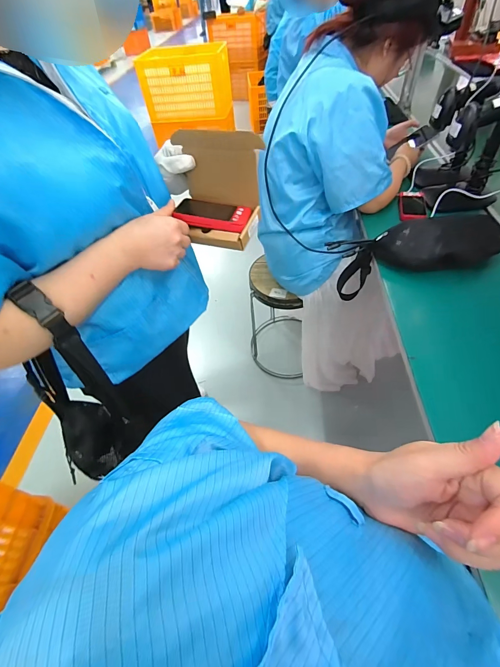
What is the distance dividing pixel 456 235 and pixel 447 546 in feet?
2.115

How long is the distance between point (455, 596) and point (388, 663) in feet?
0.348

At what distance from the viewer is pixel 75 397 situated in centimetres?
59.1

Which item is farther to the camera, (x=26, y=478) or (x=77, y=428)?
(x=26, y=478)

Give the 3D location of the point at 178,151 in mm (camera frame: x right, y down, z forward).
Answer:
(-116, -295, 503)

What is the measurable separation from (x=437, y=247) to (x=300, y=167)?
391 millimetres

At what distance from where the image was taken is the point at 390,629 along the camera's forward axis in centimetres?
17.6

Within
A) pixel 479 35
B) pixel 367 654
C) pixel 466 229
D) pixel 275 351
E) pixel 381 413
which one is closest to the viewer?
pixel 367 654

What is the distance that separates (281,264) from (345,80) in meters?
0.474

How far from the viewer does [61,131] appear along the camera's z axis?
36.1 centimetres

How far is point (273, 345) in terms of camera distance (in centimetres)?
150.0

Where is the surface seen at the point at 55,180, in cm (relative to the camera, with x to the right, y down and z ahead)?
(-22.1, -17.4, 35.3)

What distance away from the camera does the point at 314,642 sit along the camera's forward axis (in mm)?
149

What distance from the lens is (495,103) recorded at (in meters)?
0.705

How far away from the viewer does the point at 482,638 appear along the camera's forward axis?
0.205 metres

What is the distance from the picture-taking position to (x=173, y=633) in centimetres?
12.3

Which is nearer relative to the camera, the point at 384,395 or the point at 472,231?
the point at 472,231

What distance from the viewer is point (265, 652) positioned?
13.7 centimetres

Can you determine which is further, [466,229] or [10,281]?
[466,229]

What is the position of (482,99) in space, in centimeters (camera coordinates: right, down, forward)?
(58.0, -58.4, 77.6)

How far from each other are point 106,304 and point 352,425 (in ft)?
3.506

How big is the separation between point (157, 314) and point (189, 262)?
0.119 m

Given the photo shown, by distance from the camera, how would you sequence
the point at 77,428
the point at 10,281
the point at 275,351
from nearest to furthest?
the point at 10,281, the point at 77,428, the point at 275,351
